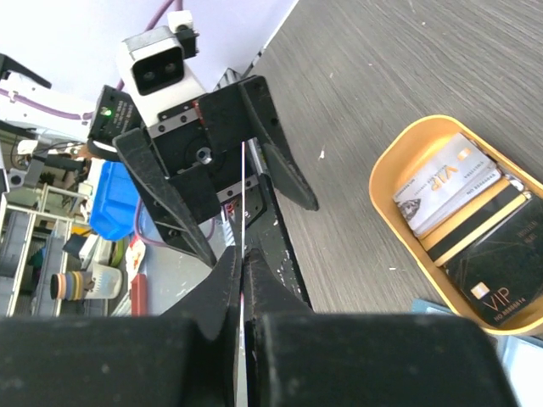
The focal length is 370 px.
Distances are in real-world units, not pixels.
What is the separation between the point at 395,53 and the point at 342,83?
0.267ft

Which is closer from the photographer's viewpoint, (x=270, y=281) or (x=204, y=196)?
(x=270, y=281)

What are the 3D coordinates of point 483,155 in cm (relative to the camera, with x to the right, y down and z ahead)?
(17.4, -3.9, 31.2)

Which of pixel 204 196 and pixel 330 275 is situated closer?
pixel 204 196

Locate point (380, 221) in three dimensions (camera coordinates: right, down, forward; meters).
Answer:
(0.115, 0.020, 0.398)

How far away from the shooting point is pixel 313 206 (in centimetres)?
28.4

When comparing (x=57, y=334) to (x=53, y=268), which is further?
(x=53, y=268)

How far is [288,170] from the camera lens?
0.958 ft

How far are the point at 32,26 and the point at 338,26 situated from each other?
1.796 ft

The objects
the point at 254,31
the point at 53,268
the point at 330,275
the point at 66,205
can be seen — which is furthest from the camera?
the point at 66,205

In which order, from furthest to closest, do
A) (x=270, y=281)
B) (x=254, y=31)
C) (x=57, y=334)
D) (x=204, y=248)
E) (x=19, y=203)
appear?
1. (x=19, y=203)
2. (x=254, y=31)
3. (x=204, y=248)
4. (x=270, y=281)
5. (x=57, y=334)

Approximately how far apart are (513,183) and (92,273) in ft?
12.589

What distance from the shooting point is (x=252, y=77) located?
1.002 ft

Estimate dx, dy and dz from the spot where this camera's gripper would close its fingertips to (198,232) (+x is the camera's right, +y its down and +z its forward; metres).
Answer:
(-0.041, 0.001, 0.112)

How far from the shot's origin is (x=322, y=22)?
1.905 feet

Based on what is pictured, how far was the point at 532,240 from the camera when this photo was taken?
26.8 centimetres

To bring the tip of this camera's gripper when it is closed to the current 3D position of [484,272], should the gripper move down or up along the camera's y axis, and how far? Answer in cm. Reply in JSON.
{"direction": "down", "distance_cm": 3.3}

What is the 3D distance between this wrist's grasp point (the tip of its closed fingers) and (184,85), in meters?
0.203

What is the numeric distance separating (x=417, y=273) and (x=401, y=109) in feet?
0.597

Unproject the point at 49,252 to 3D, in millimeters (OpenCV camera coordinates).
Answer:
(-2472, 543, 3912)

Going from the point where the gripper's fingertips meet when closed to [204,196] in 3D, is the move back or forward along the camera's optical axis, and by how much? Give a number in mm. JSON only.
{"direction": "forward", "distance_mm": 169}

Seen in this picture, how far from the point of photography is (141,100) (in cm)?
29.0

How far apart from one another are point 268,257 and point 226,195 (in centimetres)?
22.3

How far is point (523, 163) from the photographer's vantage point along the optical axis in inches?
12.02

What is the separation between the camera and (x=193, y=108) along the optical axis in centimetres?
30.3

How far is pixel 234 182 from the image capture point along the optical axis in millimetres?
339

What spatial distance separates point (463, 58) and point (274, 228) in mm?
308
